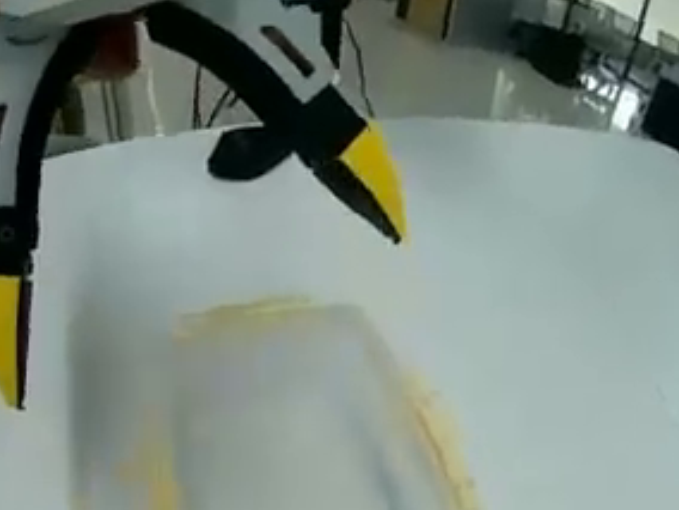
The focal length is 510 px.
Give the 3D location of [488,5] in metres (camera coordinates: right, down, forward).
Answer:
(1.405, -2.389, 4.183)

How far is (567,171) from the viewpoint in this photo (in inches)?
23.67

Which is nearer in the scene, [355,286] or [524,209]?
[355,286]

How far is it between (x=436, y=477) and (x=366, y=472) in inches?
1.52

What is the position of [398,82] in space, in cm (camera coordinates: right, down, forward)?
(39.0, -113.6, 315.0)

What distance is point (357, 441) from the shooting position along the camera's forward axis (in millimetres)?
260

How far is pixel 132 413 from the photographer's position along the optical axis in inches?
10.07

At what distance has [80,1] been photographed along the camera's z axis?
5.02 inches

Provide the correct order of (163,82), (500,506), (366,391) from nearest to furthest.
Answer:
(500,506), (366,391), (163,82)

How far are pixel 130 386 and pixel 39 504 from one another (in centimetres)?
8.9

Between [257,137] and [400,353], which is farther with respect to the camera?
[257,137]

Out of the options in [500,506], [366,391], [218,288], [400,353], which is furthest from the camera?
[218,288]

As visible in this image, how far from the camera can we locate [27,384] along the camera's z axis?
262mm

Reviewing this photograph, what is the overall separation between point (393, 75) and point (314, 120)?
330.7 centimetres

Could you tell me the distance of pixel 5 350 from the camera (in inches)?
5.44

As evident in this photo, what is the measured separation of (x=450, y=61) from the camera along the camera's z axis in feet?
12.69

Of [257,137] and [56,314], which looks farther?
[257,137]

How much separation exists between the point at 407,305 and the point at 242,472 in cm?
17.1

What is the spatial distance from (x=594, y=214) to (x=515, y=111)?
286.9 cm

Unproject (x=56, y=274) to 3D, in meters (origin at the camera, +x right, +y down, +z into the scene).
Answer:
(-0.216, 0.006, 0.344)

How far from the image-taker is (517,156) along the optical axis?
0.60m

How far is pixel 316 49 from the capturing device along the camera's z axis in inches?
7.12

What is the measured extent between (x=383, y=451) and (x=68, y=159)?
17.96 inches
